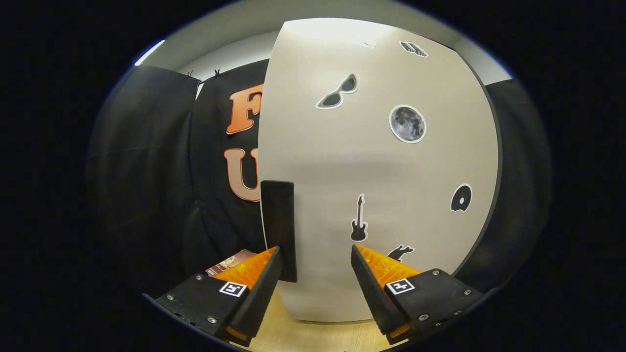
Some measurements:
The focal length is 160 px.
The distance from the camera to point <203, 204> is 802 millimeters.
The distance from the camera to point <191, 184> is 790 millimeters.
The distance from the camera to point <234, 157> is 750 millimeters.
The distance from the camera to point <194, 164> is 791 millimeters.
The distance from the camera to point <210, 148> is 779 millimeters.
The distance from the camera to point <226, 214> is 794 millimeters.
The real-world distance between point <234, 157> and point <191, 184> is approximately 399 millimeters.
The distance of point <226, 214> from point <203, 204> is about 197 millimeters.
